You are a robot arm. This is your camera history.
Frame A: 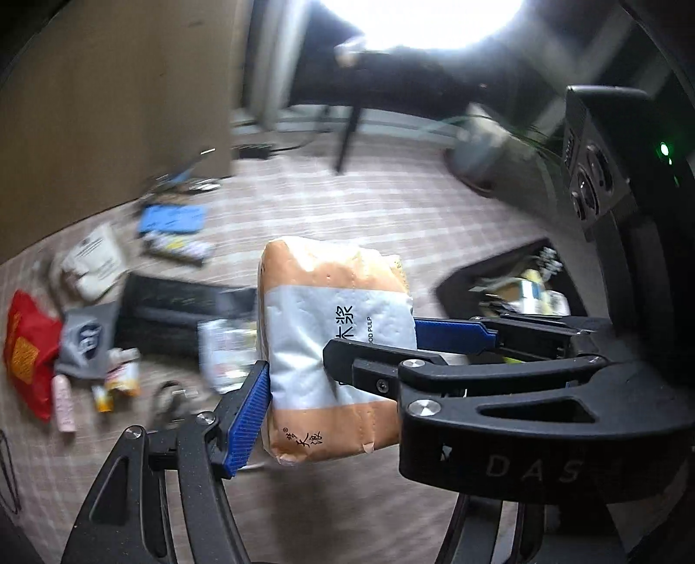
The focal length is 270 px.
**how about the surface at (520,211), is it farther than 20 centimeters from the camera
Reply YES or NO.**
YES

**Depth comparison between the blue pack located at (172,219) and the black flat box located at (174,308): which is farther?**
the blue pack

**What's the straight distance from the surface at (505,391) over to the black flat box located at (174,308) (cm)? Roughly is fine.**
26 centimeters

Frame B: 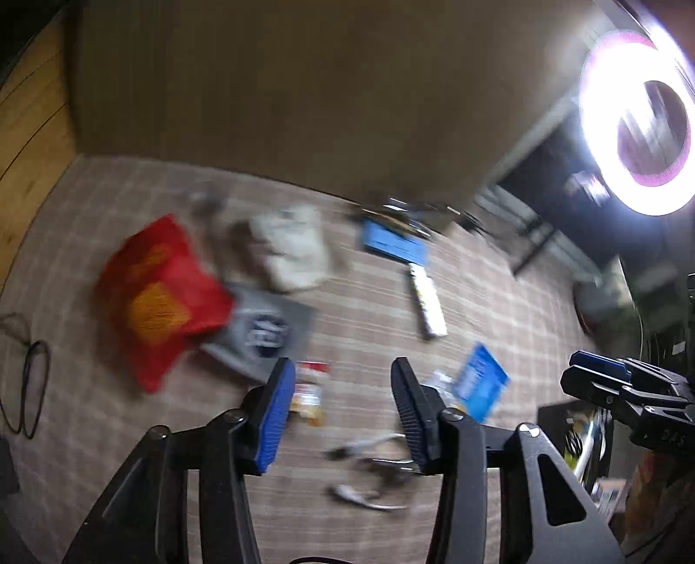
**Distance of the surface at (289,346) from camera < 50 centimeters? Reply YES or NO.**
YES

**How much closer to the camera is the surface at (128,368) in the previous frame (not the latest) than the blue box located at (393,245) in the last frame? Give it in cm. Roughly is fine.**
10 centimeters

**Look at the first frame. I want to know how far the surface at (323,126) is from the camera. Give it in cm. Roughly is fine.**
39 centimeters

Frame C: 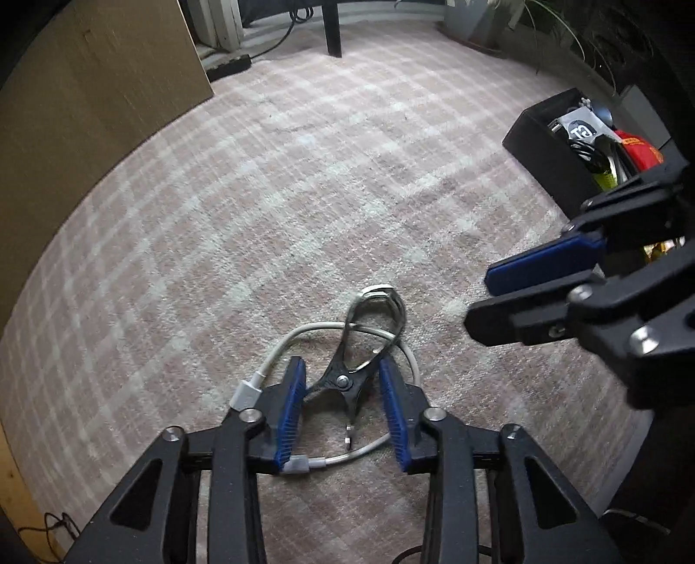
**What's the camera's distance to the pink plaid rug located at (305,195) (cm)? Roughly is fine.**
15 centimeters

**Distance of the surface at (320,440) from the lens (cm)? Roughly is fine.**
12 centimeters

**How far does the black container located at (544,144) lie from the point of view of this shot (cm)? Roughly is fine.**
15 centimeters

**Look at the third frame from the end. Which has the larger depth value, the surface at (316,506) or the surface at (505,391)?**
the surface at (316,506)

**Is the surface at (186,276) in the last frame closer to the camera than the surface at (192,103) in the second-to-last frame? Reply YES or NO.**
YES

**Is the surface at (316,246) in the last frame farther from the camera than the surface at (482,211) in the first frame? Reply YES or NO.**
NO

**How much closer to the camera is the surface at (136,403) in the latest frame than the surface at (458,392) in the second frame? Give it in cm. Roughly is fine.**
13 centimeters

